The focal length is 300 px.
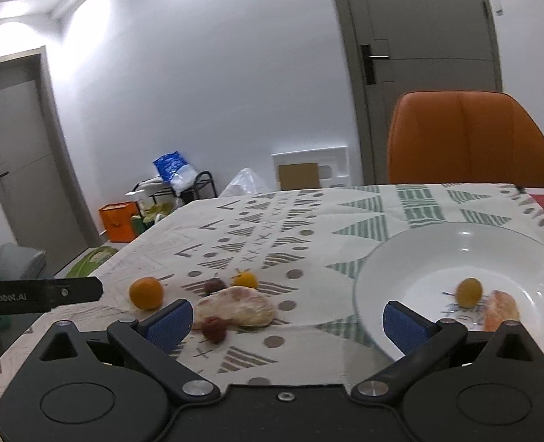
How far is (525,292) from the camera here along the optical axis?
19.7 cm

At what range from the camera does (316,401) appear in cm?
5.2

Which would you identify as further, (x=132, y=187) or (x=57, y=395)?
(x=132, y=187)

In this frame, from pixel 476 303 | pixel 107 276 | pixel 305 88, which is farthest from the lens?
pixel 305 88

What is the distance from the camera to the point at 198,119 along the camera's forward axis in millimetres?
1934

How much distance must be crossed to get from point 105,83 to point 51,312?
237.1cm

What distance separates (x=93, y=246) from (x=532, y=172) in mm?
3242

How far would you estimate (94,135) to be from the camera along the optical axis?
7.563 ft

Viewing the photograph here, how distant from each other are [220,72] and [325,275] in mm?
1792

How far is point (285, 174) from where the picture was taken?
183.4 cm

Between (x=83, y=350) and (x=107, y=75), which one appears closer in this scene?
(x=83, y=350)

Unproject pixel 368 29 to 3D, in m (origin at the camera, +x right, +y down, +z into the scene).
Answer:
(0.515, -1.064, 1.341)

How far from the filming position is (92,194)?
100.07 inches

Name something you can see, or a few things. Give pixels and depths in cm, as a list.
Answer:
- yellow fruit (469, 291): 21.1 cm
- plate (405, 254): 27.6 cm
- peeled segment (501, 311): 17.5 cm

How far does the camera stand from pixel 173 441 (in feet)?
0.130

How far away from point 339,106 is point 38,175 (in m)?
2.589

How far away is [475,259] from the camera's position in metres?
0.254

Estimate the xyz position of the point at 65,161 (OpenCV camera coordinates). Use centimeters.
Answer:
(-190.6, -56.3, 223.4)
